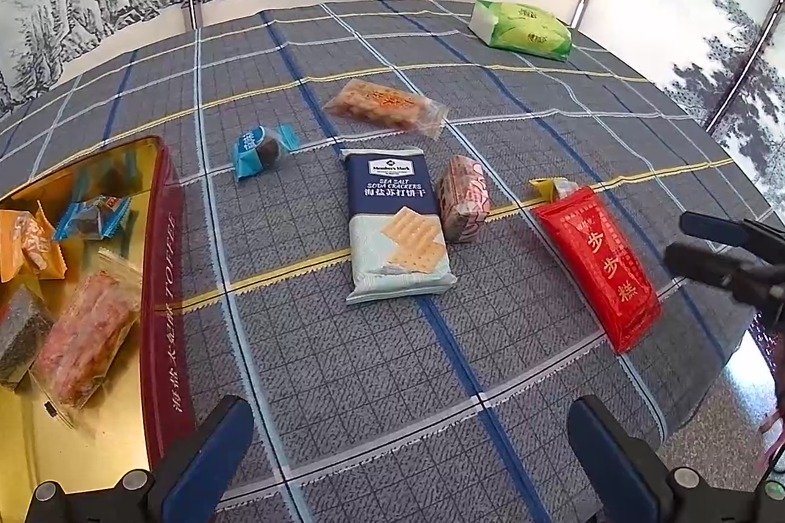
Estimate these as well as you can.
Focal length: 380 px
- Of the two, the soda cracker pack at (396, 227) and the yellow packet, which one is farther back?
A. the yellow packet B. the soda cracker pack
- A. the yellow packet
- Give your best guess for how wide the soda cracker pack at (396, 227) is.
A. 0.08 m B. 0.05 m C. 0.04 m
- B. 0.05 m
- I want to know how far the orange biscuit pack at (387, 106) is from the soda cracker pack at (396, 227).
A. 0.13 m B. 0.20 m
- A. 0.13 m
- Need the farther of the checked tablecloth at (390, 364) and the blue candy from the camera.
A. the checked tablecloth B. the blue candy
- B. the blue candy
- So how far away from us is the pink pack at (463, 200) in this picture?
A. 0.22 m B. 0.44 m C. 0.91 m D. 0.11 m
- A. 0.22 m
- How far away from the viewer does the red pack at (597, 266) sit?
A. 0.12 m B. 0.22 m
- B. 0.22 m
